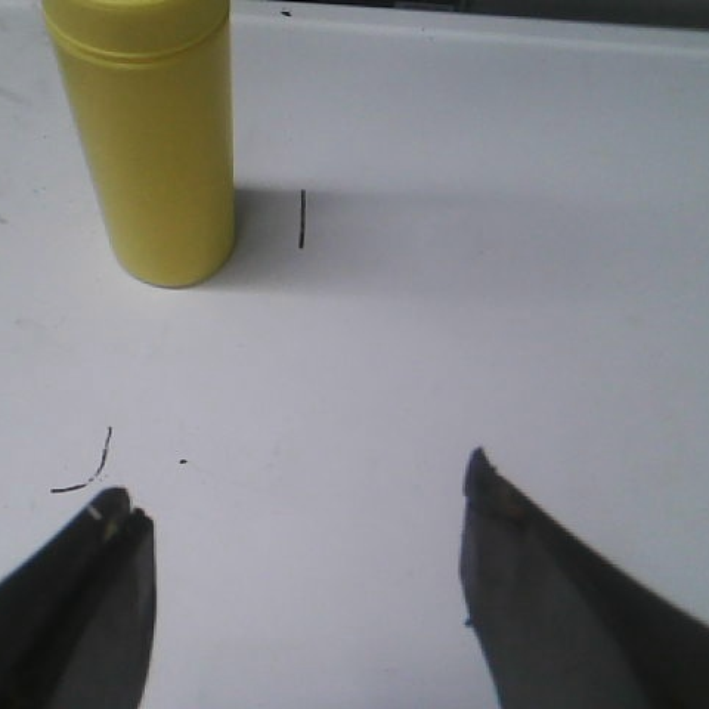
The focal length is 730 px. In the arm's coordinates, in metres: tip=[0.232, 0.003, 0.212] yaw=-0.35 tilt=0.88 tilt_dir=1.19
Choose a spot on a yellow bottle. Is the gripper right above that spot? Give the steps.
Yellow bottle: at (144, 62)
Going straight down, the gripper lands at: (292, 666)
Offset right in the picture ≈ -0.048 m
Offset up in the picture ≈ 0.163 m
Picture right, in the arm's axes = (cos(yaw), sin(yaw)) = (cos(-0.35), sin(-0.35)) = (0.939, -0.343)
Picture up, in the arm's axes = (-sin(yaw), cos(yaw)) = (0.343, 0.939)
Move = offset right * picture right + offset up * picture up = -0.048 * (0.939, -0.343) + 0.163 * (0.343, 0.939) = (0.011, 0.170) m
New position = tip + move = (0.232, 0.003) + (0.011, 0.170) = (0.243, 0.173) m
Distance to move = sqrt(0.011^2 + 0.170^2) = 0.170 m
Lined up (within 0.02 m)? 0.170 >= 0.02, so no
